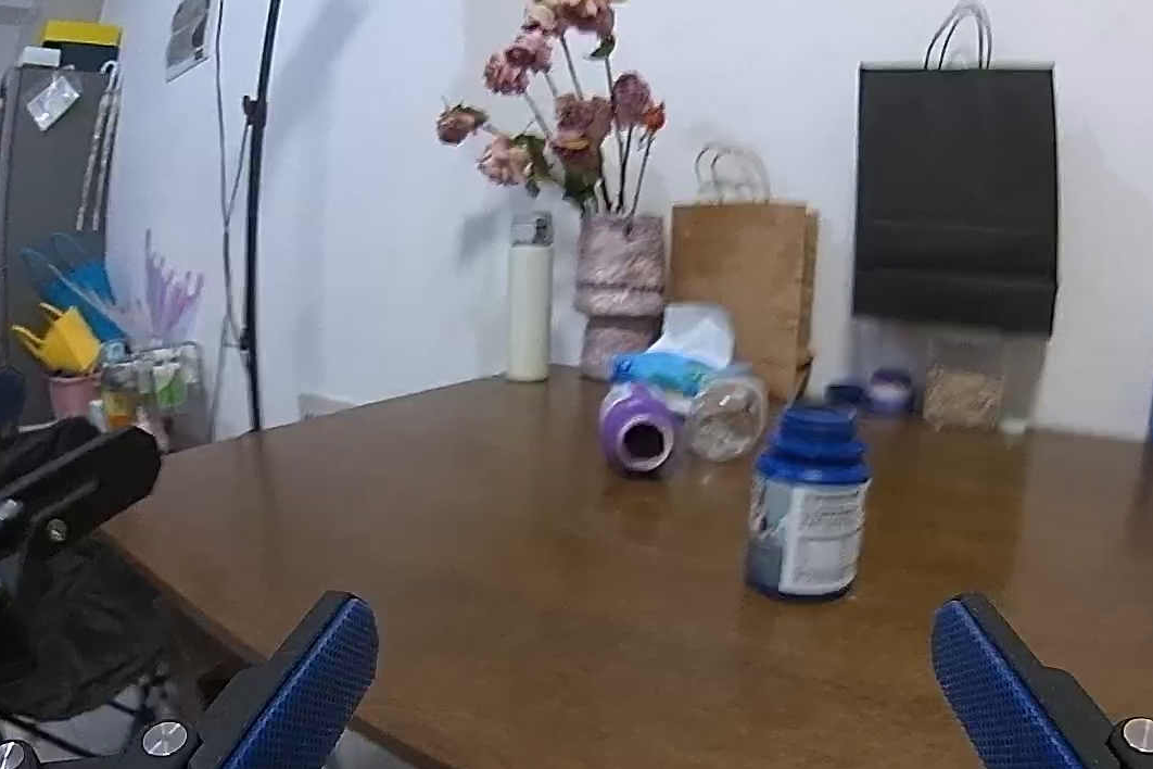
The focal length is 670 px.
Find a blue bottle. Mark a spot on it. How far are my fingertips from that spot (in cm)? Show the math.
Where the fingertips would meet: at (660, 583), depth: about 12.9 cm
Blue bottle: at (806, 503), depth: about 32.7 cm
Forward = object depth - fingertip depth = 32.7 - 12.9 = 19.8 cm
Right of the fingertips: about 7.5 cm
Down from the fingertips: about 1.6 cm
Total distance = sqrt(forward^2 + right^2 + down^2) = sqrt(19.8^2 + 7.5^2 + 1.6^2) = 21.2 cm
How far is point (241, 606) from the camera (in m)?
0.285
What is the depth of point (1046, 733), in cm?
6.8
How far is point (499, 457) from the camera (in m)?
0.564
